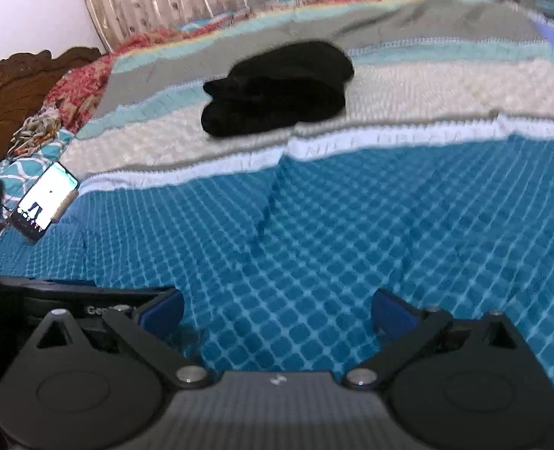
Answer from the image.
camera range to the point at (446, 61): 15 inches
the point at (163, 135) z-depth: 14 inches
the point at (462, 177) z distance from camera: 7 inches
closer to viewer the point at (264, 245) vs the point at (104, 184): The point at (264, 245)
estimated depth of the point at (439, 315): 3 inches
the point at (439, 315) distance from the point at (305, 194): 6 inches
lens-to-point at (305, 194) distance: 8 inches
